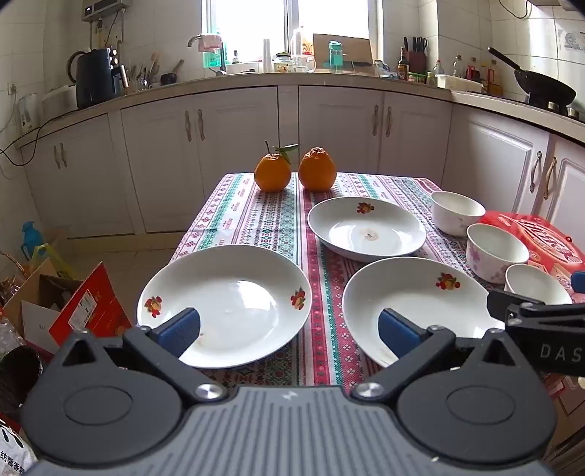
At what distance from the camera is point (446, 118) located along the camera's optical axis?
1.091m

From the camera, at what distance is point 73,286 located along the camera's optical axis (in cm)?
66.9

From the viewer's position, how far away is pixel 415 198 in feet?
1.902

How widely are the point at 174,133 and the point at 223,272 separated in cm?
101.5

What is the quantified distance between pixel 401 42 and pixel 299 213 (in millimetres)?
1570

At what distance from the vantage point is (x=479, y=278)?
0.325m

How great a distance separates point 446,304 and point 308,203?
327 millimetres

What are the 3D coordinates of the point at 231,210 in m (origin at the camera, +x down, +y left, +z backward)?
(-0.052, 0.113, -0.504)

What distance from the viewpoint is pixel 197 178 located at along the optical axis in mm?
1208

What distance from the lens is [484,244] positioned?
353mm

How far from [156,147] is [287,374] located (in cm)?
121.1

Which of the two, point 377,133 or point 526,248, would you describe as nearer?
point 526,248

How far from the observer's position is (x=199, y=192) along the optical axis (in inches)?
49.00

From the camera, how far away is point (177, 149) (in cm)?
112.6

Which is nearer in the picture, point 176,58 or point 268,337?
point 268,337

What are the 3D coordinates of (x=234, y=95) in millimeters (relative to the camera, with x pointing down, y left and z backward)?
(-601, 242, -1028)

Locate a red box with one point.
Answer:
[535, 238]

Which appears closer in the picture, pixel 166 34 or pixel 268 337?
pixel 268 337
